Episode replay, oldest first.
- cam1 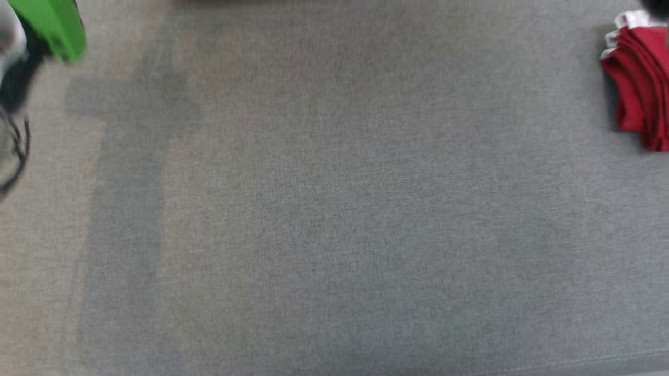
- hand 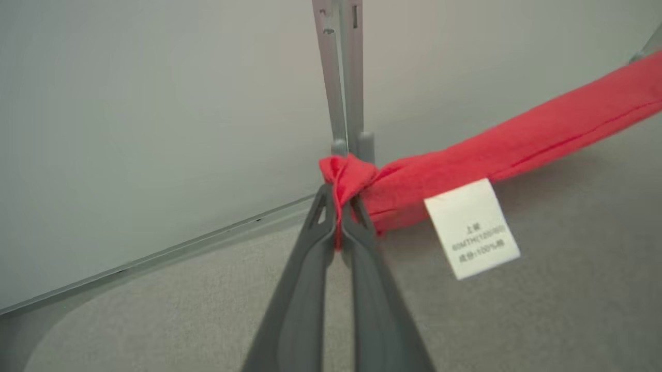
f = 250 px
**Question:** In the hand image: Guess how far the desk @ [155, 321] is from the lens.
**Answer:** About 24.4 centimetres from the camera.

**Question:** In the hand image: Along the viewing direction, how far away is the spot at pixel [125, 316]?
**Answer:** Maybe 25.2 centimetres.

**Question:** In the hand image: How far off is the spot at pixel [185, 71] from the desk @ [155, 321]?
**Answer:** They're about 35.0 centimetres apart.

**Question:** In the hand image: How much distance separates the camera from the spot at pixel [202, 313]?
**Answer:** The depth is 24.3 centimetres.

